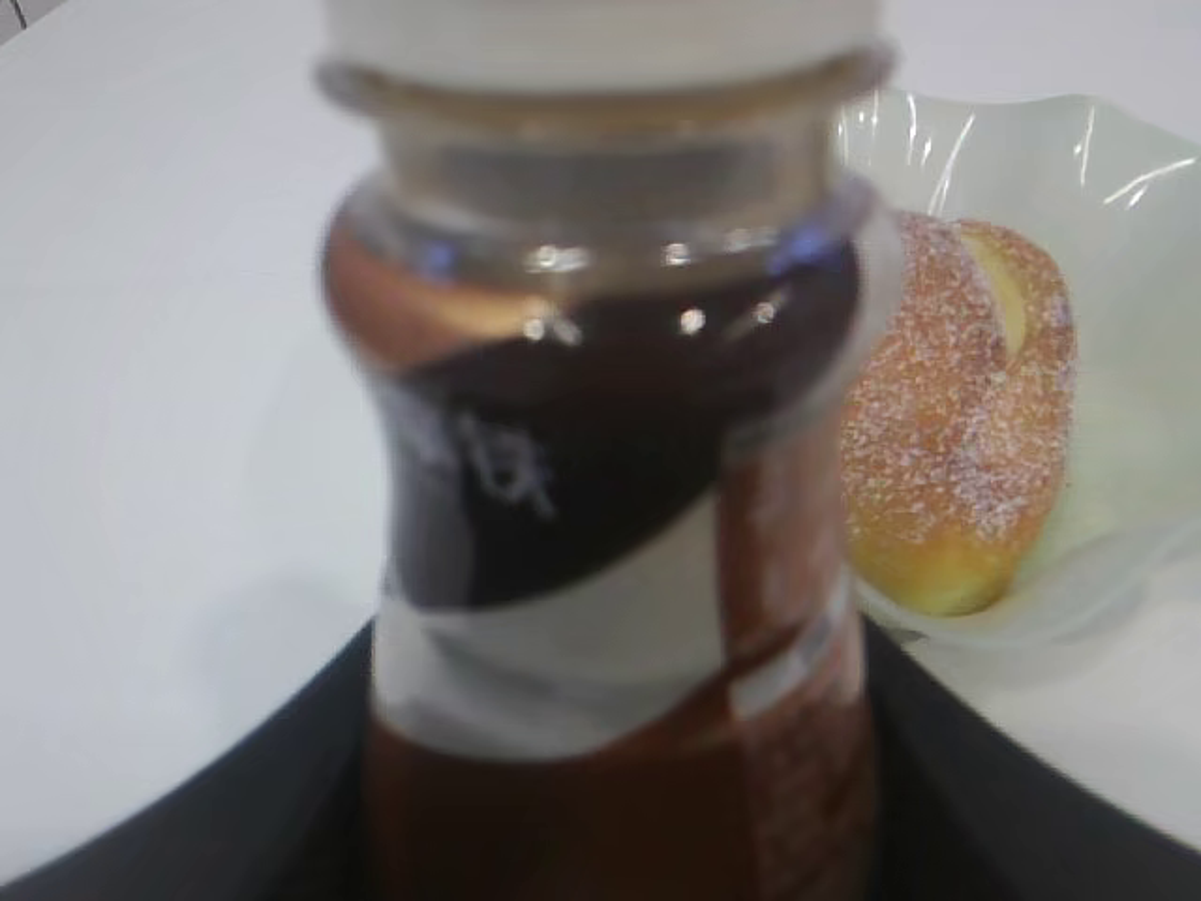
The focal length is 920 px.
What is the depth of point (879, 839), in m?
0.089
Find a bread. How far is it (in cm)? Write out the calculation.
Position in the image: (957, 417)
Edges: (848, 405), (1065, 431)
Apparent size = sqrt((1065 - 848)^2 + (431 - 405)^2) = 219 px
Physical size ≈ 4.4 cm
Distance = focal length * physical size / apparent size = 920 * 4.4 / 219 = 18.5 cm
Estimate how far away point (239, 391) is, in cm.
29.3
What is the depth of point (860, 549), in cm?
18.6
